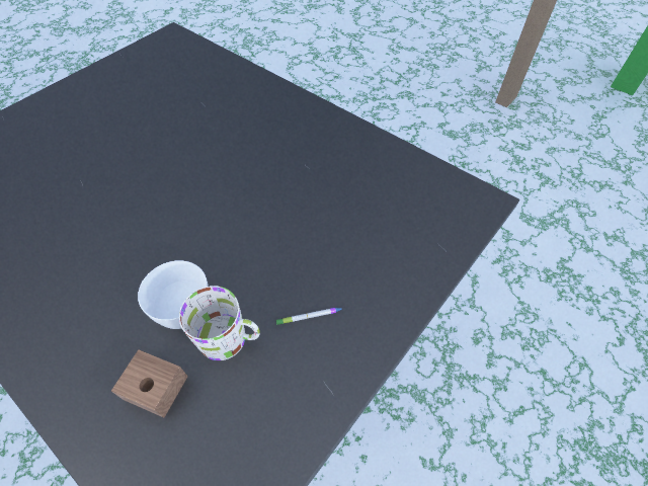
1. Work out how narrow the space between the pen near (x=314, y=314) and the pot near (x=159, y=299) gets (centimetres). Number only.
13.3
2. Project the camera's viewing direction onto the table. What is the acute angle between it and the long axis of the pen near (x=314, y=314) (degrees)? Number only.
78
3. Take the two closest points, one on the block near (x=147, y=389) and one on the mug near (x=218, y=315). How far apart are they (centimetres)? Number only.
4.1
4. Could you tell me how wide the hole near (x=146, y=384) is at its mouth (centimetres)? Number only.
2.3
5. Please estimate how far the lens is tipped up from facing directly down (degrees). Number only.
35
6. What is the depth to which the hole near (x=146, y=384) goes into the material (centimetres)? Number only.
3.9
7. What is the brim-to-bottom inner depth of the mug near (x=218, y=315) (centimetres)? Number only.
9.9
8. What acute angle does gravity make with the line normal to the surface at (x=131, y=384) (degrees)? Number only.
0
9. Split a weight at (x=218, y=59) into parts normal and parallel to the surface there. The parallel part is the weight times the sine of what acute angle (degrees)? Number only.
0
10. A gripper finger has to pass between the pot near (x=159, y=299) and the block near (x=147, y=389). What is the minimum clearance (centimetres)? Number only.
5.6
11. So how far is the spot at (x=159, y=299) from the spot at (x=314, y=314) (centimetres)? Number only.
30.4
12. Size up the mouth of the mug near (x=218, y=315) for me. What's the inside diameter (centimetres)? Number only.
9.4
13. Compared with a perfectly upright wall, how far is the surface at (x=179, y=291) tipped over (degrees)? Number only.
90
